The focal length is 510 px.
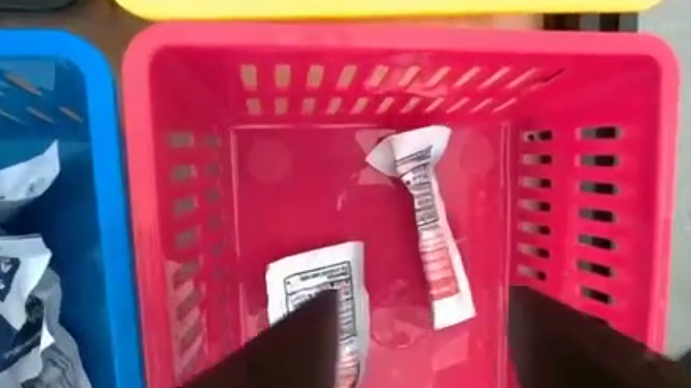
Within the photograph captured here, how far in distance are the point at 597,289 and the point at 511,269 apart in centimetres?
3.5

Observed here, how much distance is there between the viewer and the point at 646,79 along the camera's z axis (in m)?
0.111

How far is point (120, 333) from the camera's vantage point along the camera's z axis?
0.313 ft

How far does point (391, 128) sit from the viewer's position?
15.6 cm

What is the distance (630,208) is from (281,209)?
94mm

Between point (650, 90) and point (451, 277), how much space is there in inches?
2.90

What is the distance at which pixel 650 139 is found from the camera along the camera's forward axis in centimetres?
11.1

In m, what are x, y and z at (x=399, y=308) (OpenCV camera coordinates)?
(0.017, 0.037, 0.160)

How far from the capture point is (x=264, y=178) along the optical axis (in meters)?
0.152

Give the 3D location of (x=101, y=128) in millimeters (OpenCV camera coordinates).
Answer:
(-43, -12, 93)

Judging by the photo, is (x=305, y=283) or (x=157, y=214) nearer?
(x=157, y=214)

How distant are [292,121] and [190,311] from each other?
0.204 ft

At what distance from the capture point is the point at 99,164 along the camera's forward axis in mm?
93

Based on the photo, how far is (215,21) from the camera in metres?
0.099

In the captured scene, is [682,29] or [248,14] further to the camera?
[682,29]

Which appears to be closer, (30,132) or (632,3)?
(632,3)

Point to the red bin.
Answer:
(151, 217)

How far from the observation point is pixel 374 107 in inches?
5.56
